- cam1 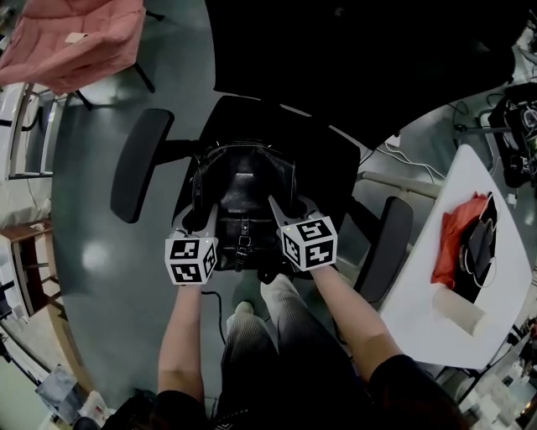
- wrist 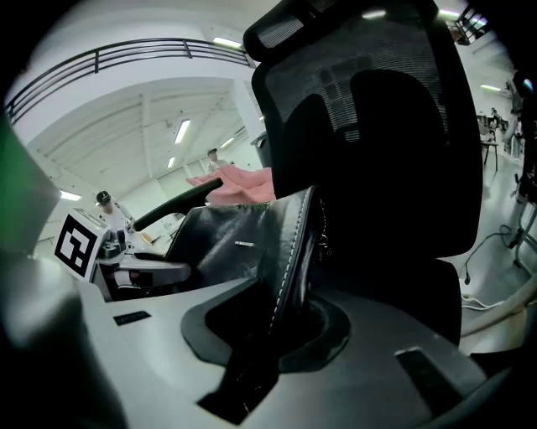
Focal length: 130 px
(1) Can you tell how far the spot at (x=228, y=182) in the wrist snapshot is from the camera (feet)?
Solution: 4.6 ft
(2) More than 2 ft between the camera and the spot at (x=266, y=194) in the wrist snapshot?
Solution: yes
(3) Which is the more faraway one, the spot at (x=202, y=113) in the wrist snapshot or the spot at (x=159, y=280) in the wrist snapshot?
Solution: the spot at (x=202, y=113) in the wrist snapshot
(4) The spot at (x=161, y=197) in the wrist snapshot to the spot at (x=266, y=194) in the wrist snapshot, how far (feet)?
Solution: 19.3 ft
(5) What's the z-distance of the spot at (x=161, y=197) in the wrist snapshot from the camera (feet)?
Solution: 15.0 ft
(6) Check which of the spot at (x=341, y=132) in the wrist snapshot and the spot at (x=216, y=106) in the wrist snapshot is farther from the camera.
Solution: the spot at (x=216, y=106) in the wrist snapshot
